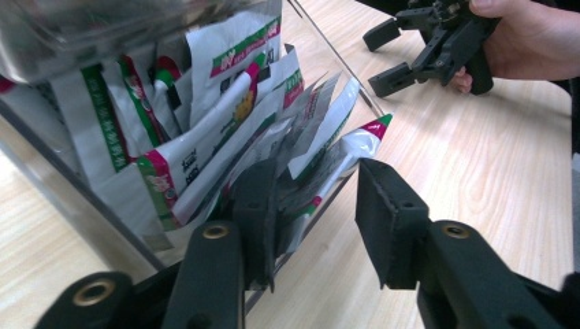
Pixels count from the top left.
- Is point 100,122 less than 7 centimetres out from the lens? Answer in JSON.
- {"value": false}
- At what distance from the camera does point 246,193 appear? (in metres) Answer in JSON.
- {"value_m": 0.079}
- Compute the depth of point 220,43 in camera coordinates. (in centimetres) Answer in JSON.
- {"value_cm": 9.1}
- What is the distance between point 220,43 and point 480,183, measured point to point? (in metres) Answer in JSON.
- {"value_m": 0.246}
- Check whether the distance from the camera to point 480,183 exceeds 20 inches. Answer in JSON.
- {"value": false}
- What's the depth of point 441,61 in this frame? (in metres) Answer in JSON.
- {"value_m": 0.255}
